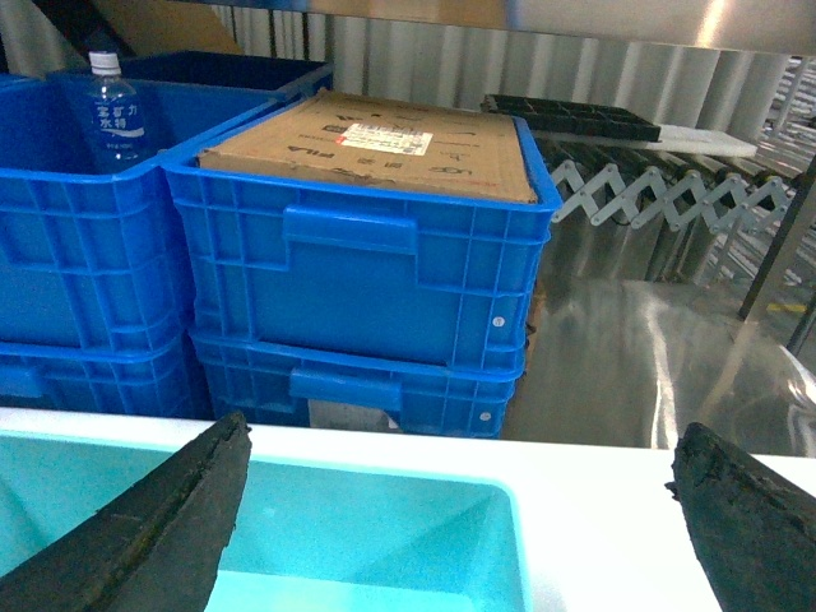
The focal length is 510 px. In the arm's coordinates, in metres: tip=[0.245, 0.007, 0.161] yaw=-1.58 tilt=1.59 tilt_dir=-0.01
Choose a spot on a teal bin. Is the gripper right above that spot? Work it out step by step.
Teal bin: at (333, 538)
Going straight down, the gripper lands at: (436, 606)
Offset right in the image ≈ -0.049 m
Offset up in the image ≈ 0.129 m
Image right, in the arm's axes = (cos(yaw), sin(yaw)) = (cos(-1.58), sin(-1.58)) = (-0.009, -1.000)
Image up, in the arm's axes = (-sin(yaw), cos(yaw)) = (1.000, -0.009)
Move = offset right × image right + offset up × image up = -0.049 × (-0.009, -1.000) + 0.129 × (1.000, -0.009) = (0.129, 0.048) m
Goal = tip + move = (0.245, 0.007) + (0.129, 0.048) = (0.374, 0.055) m
Distance to move = √(0.129² + 0.048²) = 0.138 m
Lined up (within 0.02 m)? 0.138 ≥ 0.02, so no
